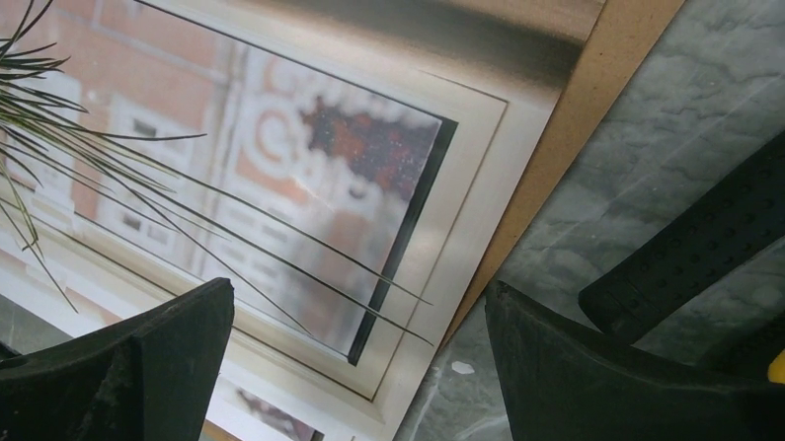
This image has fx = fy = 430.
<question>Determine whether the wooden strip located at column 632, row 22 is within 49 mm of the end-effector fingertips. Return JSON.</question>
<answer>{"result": false}</answer>
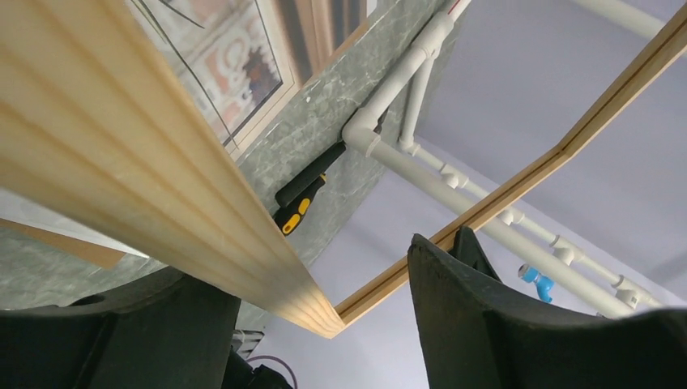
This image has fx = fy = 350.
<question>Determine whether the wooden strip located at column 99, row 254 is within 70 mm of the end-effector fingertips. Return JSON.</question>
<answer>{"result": false}</answer>
